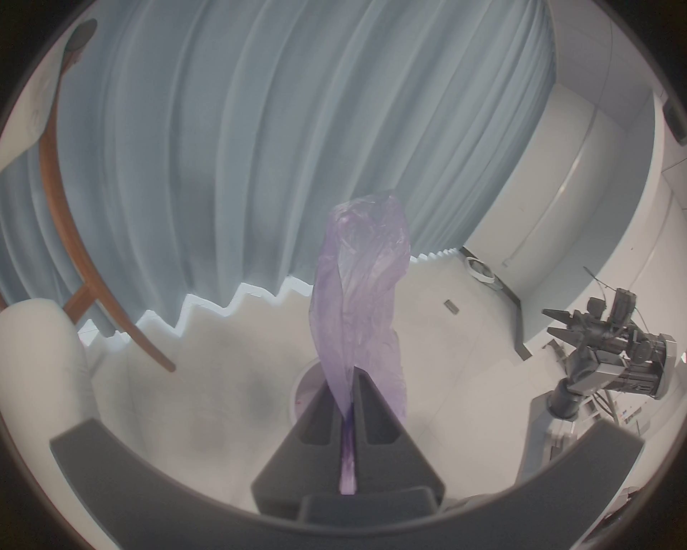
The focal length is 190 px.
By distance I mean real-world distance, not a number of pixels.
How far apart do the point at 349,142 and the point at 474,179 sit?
117.6 centimetres

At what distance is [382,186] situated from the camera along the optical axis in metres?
0.660

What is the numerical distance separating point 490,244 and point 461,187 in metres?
1.366

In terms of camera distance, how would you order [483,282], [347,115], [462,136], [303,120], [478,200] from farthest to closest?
[483,282]
[478,200]
[462,136]
[347,115]
[303,120]

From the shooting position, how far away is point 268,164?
1.356 feet

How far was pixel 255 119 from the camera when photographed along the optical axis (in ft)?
1.077

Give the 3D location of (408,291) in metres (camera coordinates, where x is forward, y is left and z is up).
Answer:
(1.100, -0.393, -0.100)

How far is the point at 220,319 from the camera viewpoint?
56.5 cm

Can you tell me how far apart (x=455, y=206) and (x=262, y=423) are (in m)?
1.600

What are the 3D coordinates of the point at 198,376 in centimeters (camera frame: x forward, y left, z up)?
(40.8, 42.2, -29.2)

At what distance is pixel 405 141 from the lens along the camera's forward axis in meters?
0.553

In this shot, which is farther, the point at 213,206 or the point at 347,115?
the point at 347,115

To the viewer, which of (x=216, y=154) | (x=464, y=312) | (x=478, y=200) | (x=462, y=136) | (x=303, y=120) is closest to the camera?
(x=216, y=154)

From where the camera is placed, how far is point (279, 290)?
71.5cm

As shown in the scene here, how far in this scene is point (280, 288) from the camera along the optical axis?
718 mm

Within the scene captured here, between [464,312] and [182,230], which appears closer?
[182,230]

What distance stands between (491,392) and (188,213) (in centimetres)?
145.8

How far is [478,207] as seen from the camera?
59.52 inches

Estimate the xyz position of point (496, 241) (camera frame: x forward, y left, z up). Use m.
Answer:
(1.862, -1.879, 0.414)

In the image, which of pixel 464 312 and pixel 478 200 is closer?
pixel 464 312

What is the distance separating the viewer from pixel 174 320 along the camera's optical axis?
0.446 metres

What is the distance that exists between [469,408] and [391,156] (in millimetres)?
1113

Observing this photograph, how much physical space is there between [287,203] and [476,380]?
1.164 metres
